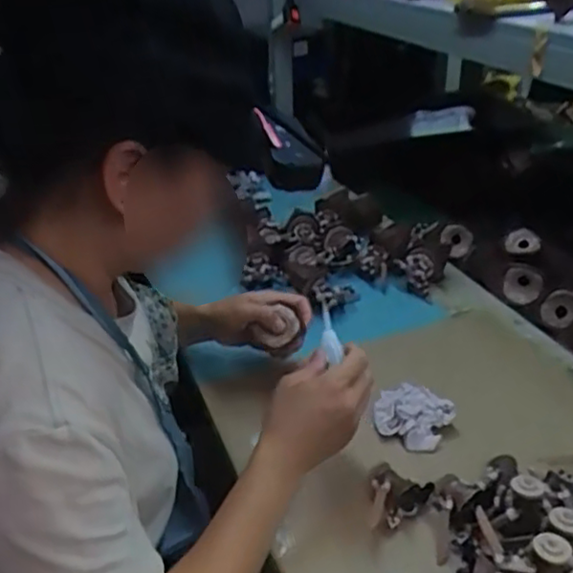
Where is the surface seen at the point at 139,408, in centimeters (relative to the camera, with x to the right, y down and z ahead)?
(-12.2, 10.2, 55.2)

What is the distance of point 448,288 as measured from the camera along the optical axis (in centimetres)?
94.6

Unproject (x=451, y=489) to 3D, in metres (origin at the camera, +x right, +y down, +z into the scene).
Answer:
(0.149, 0.182, 0.602)

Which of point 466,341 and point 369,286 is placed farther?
point 369,286

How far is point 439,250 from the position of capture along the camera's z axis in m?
0.974

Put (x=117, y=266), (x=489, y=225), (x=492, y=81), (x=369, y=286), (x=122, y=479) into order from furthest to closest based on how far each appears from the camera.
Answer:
(x=492, y=81)
(x=489, y=225)
(x=369, y=286)
(x=117, y=266)
(x=122, y=479)

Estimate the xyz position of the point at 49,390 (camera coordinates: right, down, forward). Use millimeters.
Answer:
(-156, 68, 435)

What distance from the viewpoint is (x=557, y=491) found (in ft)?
1.928

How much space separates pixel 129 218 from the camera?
1.653 feet

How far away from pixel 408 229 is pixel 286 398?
503 mm

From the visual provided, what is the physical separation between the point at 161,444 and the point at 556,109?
56.84 inches

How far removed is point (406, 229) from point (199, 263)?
0.312m

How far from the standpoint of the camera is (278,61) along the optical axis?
1524 millimetres

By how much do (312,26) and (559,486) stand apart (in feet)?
7.437

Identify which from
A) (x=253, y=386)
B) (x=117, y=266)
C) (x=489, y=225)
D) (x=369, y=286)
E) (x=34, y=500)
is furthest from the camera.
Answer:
(x=489, y=225)

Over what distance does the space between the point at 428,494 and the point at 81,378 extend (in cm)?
32.6

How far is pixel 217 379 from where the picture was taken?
0.793 m

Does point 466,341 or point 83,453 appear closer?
point 83,453

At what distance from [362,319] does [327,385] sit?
33.7 centimetres

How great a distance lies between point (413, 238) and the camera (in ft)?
3.263

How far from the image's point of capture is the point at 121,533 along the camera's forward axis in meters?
0.458

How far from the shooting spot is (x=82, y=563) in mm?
431
